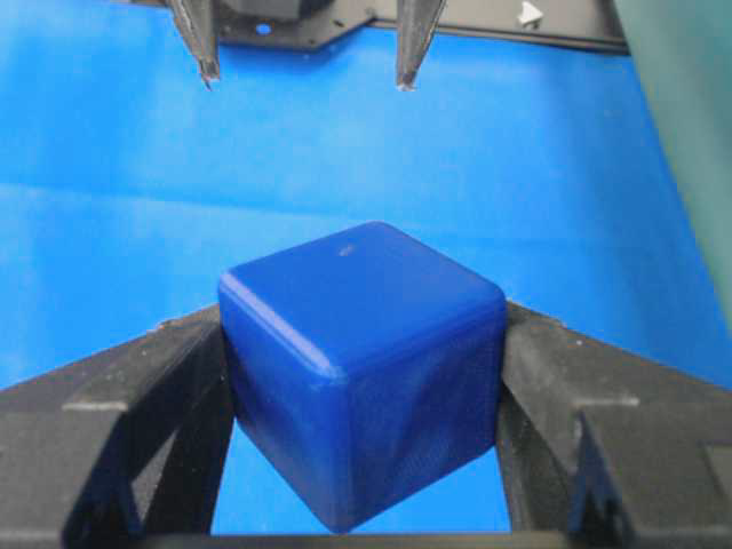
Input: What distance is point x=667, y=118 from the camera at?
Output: 26.5 in.
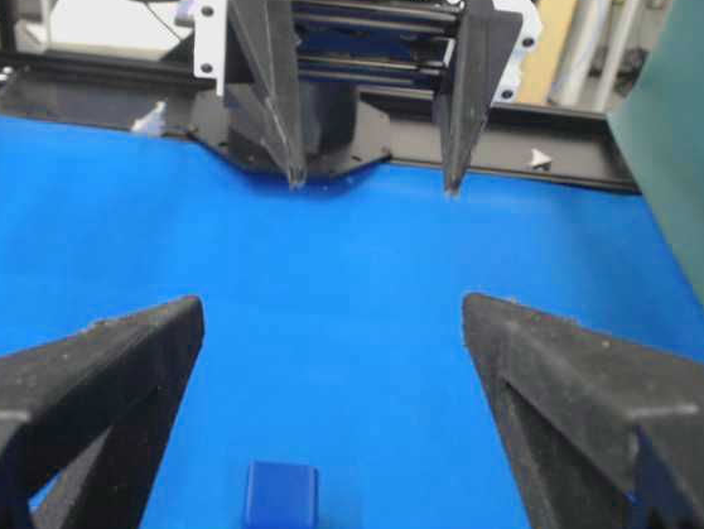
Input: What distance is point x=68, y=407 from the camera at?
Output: 3.5 in.
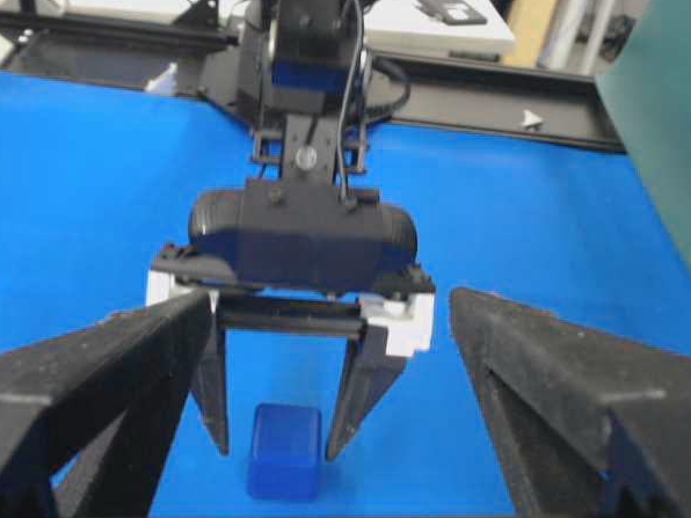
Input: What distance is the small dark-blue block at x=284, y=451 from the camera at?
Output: 16.1 in.
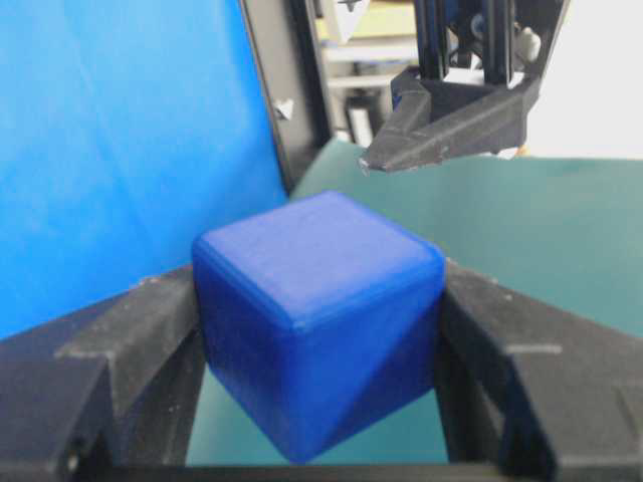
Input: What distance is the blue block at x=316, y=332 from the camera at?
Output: 4.4 in.
